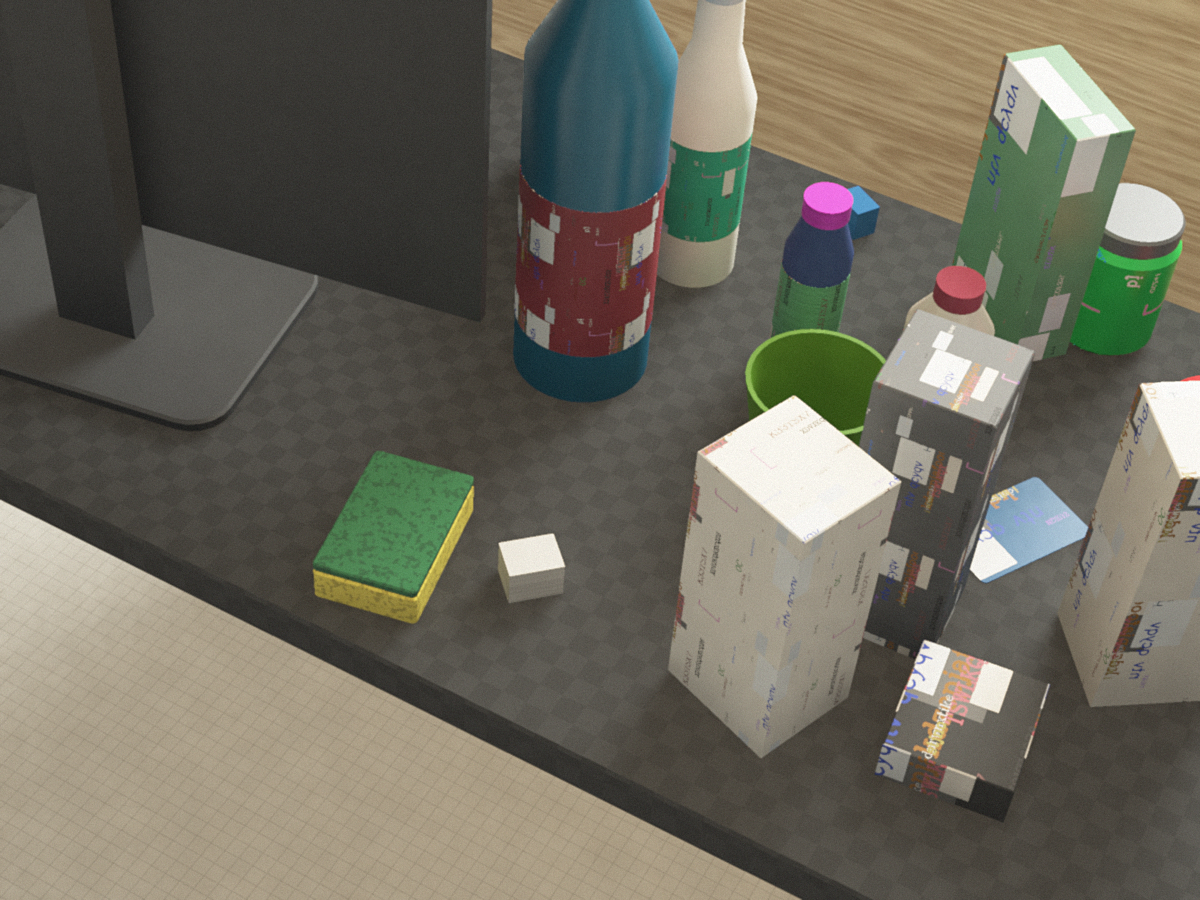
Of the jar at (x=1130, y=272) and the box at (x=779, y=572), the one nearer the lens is the box.
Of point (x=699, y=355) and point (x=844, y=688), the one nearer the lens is point (x=844, y=688).
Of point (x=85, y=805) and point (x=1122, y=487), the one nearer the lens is point (x=1122, y=487).
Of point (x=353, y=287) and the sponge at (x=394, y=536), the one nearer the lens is the sponge at (x=394, y=536).
